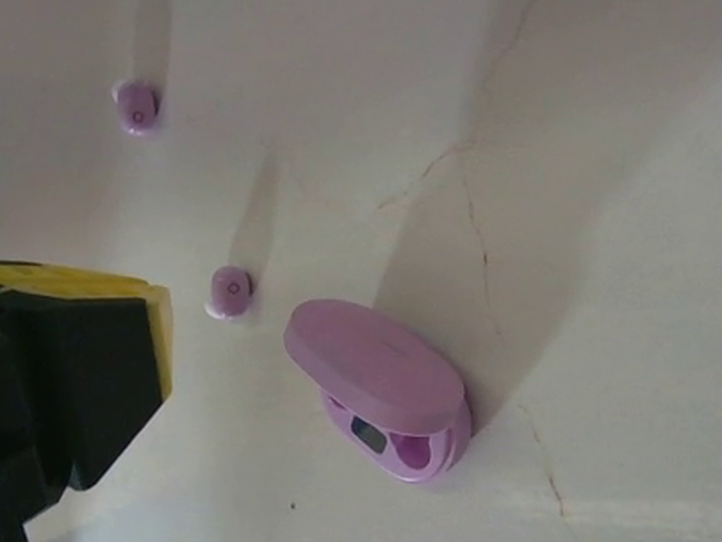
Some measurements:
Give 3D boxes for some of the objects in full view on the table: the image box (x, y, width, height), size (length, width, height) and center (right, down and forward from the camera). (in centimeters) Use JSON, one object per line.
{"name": "purple earbud case", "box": [283, 300, 189, 183], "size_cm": [5.4, 5.1, 5.3], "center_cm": [0.6, 4.0, 21.7]}

